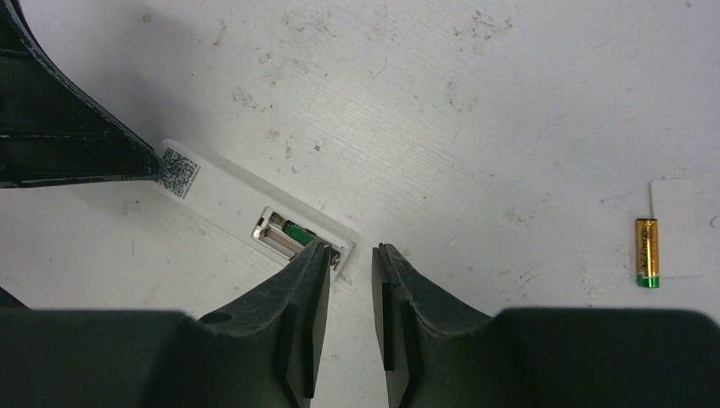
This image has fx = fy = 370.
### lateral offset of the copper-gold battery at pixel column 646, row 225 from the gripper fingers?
right: 18.3 cm

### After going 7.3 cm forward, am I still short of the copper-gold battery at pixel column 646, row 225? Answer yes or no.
no

